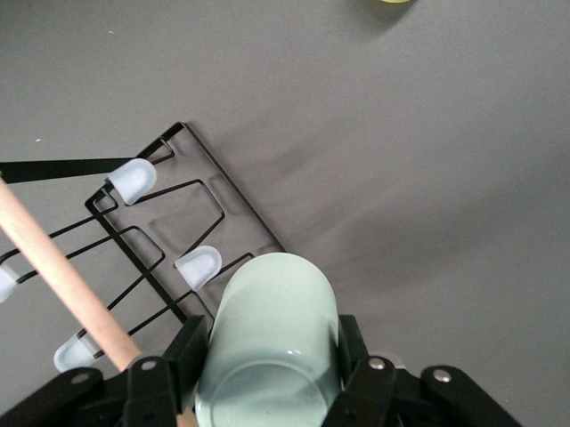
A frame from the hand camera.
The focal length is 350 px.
I'd like to know which is nearer the camera: the spot at pixel x=253, y=365 or the spot at pixel x=310, y=54.
=> The spot at pixel x=253, y=365.
Calculate the distance from the spot at pixel x=549, y=292 to the spot at pixel x=109, y=86. Round it. Write numbers in words.
=> Nineteen inches.
Give the depth of the spot at pixel x=549, y=292 relative to the camera. Round it. Write numbers in words.
=> Fourteen inches.
camera distance: the spot at pixel x=279, y=314 less than the spot at pixel x=109, y=86? Reply YES or NO.
=> YES.
